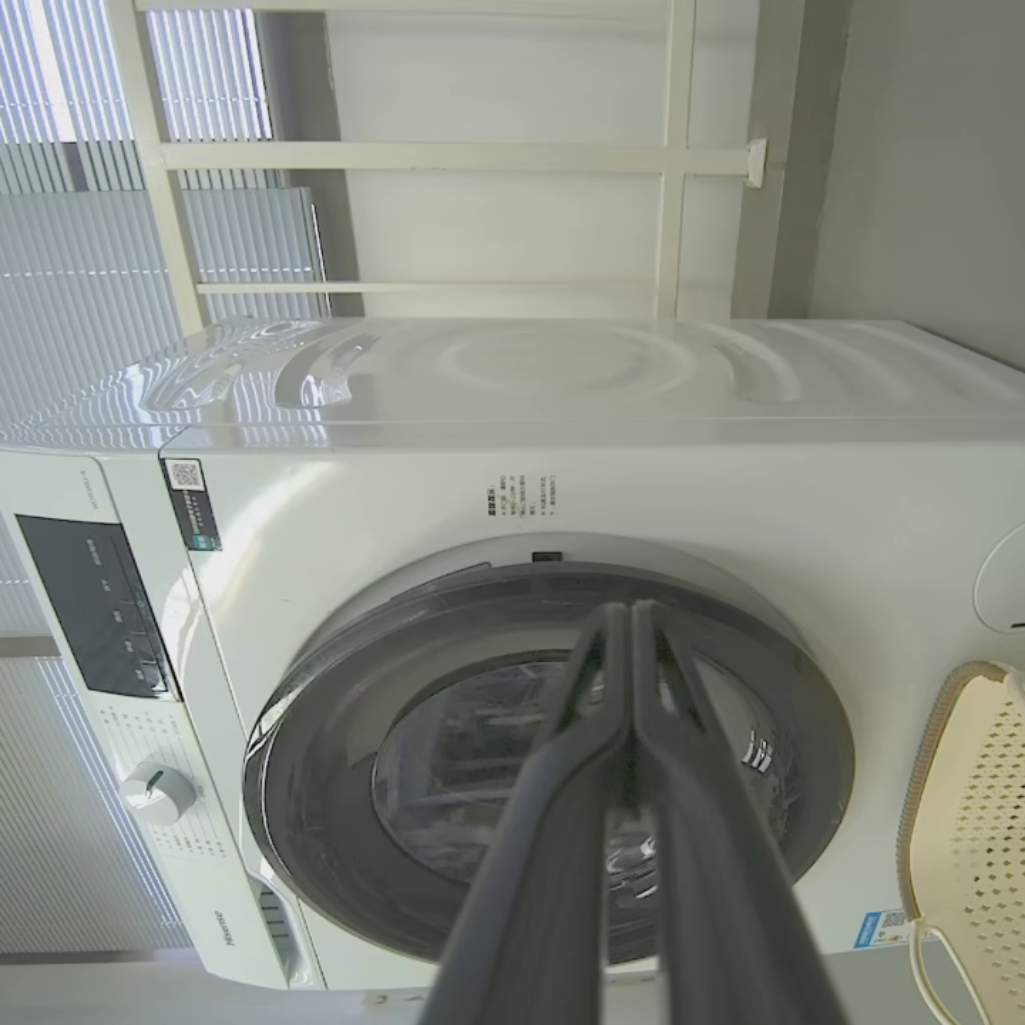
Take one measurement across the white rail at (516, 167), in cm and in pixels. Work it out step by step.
Actual size ~ 81.7 cm
Opposite edges: (143, 167), (762, 167)
Size in the image = 762 - 143 = 619 px
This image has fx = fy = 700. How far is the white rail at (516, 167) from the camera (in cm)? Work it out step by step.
Distance = focal length * actual size / size in the image = 700 * 81.7 / 619 = 92.4 cm
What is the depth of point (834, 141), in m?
0.894
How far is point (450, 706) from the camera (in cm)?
48.5
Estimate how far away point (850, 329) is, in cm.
69.3
